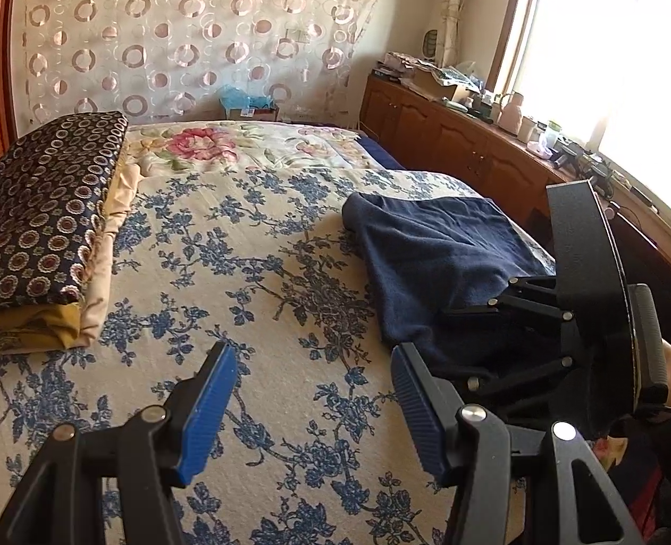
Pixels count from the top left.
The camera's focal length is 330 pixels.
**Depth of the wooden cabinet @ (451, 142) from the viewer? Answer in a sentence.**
The wooden cabinet @ (451, 142) has a depth from the camera of 62.3 inches.

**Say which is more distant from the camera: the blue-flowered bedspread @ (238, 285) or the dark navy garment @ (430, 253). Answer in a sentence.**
Between the blue-flowered bedspread @ (238, 285) and the dark navy garment @ (430, 253), the greater distance from the camera belongs to the dark navy garment.

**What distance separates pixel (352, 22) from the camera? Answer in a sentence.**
The image puts pixel (352, 22) at a depth of 66.1 inches.

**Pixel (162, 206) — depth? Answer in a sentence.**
In this image, the depth of pixel (162, 206) is roughly 12.2 inches.

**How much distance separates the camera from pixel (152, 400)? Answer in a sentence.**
Measured from the camera, pixel (152, 400) is 6.4 inches away.

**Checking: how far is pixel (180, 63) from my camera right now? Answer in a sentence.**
Pixel (180, 63) has a depth from the camera of 57.5 inches.

